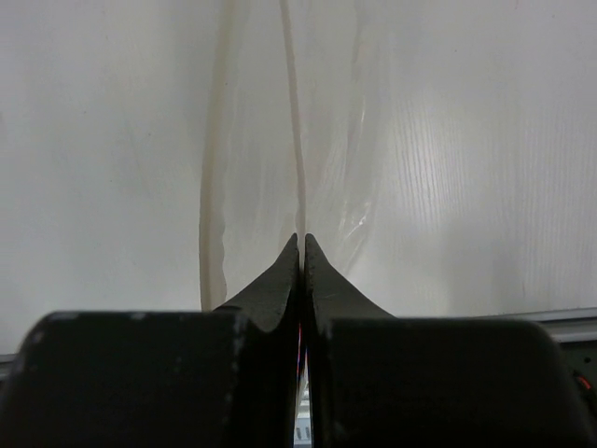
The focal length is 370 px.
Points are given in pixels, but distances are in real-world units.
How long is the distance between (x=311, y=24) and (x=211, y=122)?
0.134 metres

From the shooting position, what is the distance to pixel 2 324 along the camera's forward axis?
0.439 m

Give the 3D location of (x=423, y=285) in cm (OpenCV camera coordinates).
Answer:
(13.4, 9.2, 38.4)

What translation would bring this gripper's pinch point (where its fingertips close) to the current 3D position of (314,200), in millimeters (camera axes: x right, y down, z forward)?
(18, -17, 224)

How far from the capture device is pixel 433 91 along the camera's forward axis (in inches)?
13.73

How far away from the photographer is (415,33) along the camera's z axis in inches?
13.45

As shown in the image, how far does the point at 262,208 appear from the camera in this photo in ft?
1.237

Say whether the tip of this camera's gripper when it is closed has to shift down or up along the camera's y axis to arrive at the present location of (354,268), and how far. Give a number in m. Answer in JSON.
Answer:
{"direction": "down", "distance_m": 0.056}

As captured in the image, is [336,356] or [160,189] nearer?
[336,356]

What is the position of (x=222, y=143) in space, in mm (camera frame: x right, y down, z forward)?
(-78, -58, 372)

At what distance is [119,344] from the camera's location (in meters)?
0.032

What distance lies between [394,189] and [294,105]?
13.0cm

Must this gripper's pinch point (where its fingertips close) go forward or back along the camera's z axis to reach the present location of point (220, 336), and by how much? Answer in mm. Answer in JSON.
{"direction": "back", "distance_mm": 117}

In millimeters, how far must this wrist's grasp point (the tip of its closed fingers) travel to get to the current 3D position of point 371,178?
234

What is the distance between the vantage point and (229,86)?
0.362 metres

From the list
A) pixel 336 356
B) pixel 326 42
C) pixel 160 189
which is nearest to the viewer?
pixel 336 356

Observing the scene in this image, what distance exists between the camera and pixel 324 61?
352mm

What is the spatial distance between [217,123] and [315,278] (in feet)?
0.974

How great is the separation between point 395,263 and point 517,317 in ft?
0.492

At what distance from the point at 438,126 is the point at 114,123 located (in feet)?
1.074

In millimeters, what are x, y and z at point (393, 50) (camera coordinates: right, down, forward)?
(89, -139, 346)

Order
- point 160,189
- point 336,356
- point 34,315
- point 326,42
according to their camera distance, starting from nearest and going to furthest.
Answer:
point 336,356
point 326,42
point 160,189
point 34,315

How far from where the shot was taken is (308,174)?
37.0 centimetres

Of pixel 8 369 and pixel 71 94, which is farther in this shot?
pixel 8 369

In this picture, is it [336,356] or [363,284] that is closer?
[336,356]

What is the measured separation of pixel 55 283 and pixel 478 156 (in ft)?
1.602

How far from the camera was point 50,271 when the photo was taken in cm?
41.6
